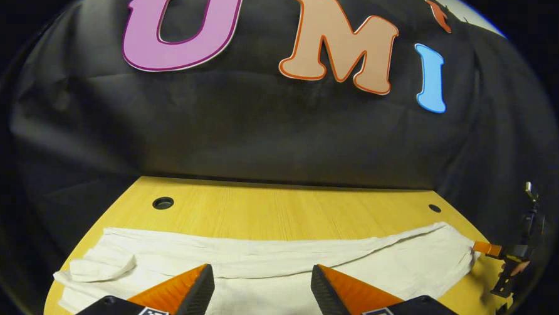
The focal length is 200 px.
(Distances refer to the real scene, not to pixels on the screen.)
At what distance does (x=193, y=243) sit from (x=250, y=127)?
0.304 metres

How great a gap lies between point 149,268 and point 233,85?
419 mm

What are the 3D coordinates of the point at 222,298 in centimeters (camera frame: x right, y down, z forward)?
(-7.4, 21.0, 19.5)

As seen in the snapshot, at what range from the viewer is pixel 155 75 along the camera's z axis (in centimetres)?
34.3

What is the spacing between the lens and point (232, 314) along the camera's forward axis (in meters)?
0.172

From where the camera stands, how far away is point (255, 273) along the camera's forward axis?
0.252m

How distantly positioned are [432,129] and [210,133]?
0.698 m

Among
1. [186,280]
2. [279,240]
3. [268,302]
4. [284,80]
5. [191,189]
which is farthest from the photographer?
[191,189]

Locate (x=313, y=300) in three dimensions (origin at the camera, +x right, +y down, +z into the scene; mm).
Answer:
(52, 224, 212)

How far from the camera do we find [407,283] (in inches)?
9.38

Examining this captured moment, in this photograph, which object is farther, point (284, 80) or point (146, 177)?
point (146, 177)

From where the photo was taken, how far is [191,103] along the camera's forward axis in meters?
0.397

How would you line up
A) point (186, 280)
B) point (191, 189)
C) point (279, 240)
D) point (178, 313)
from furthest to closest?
point (191, 189), point (279, 240), point (186, 280), point (178, 313)

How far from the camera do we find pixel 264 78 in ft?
1.307

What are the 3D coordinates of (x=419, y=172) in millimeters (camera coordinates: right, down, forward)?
(523, 41, 616)

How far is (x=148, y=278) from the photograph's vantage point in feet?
0.636

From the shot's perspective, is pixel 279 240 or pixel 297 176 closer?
pixel 279 240

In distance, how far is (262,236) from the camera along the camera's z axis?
1.163 ft

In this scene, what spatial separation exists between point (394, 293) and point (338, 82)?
49.5cm

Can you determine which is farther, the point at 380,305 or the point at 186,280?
the point at 186,280

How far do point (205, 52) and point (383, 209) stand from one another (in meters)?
0.626

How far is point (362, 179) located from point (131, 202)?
658 mm

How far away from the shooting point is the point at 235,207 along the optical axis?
440 millimetres
